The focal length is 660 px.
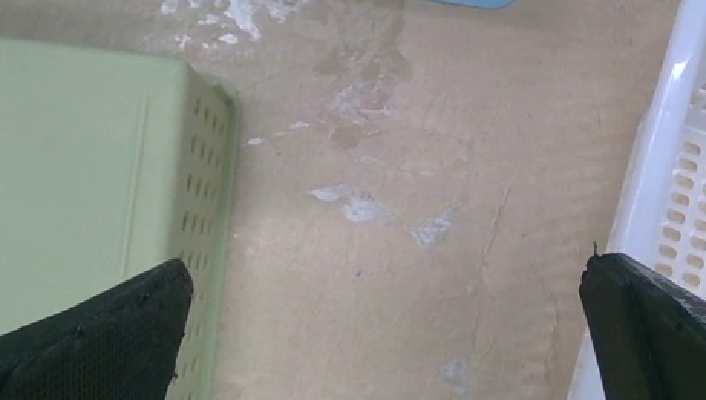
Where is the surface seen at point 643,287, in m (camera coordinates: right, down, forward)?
(0.054, 0.016, 0.117)

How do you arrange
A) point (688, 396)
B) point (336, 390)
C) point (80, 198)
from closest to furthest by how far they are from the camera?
point (688, 396), point (80, 198), point (336, 390)

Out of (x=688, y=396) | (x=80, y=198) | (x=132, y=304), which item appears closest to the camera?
(x=688, y=396)

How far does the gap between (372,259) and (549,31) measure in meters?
0.151

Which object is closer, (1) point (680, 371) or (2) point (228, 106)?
(1) point (680, 371)

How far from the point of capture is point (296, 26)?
0.329 metres

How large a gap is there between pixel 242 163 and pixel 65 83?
0.099 metres

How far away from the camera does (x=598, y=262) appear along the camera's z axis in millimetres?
144

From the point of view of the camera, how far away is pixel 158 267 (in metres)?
0.140

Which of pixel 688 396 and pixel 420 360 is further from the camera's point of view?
pixel 420 360

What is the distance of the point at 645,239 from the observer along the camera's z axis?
0.227 metres

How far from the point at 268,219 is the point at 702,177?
22.7 cm

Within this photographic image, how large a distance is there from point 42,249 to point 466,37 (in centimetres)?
21.4

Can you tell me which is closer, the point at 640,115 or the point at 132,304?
the point at 132,304

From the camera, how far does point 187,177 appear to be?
25.4cm

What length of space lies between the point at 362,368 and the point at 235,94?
14.3 cm

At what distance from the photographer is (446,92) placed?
33.0 centimetres

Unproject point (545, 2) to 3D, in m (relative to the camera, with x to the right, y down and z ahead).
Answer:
(0.103, -0.105, 0.336)

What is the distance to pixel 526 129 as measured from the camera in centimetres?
33.0

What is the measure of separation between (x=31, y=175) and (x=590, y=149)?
25.1 centimetres

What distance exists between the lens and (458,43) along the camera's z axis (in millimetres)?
332

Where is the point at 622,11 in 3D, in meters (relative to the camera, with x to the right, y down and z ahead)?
(0.147, -0.103, 0.338)

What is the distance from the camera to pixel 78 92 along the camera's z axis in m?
0.238
